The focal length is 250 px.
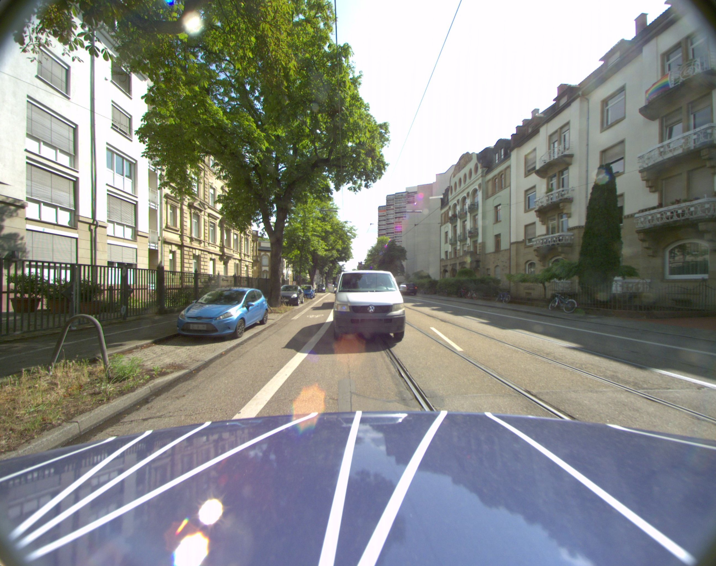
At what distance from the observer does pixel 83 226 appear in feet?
44.0

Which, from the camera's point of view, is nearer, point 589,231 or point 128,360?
point 128,360

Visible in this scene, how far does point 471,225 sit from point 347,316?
3391 centimetres

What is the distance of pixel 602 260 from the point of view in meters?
12.3

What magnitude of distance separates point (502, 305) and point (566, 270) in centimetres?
432

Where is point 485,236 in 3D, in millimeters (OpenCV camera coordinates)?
(15959, -6207, 31851)

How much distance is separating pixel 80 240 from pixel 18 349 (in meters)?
10.9

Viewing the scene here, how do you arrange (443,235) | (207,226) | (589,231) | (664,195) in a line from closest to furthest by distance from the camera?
(589,231), (664,195), (207,226), (443,235)

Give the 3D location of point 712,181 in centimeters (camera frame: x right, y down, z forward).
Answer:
(1702, -499, 1211)

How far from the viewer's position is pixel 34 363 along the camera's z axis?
4929 millimetres

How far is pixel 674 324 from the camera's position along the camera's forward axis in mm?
9890

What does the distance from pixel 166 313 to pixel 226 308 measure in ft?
19.1

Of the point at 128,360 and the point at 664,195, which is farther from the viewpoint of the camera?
the point at 664,195

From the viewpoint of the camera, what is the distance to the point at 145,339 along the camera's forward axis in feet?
23.2

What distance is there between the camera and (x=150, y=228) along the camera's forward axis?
1869 cm

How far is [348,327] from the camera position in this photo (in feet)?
19.7

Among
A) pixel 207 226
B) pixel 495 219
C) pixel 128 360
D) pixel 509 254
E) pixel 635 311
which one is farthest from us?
pixel 495 219

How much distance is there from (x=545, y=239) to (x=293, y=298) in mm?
20796

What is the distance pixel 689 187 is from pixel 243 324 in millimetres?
22210

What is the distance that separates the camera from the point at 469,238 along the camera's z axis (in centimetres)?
3527

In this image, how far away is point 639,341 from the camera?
7562mm

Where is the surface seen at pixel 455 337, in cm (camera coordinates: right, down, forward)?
(297, 157, 773)

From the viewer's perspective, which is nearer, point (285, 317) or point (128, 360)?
point (128, 360)
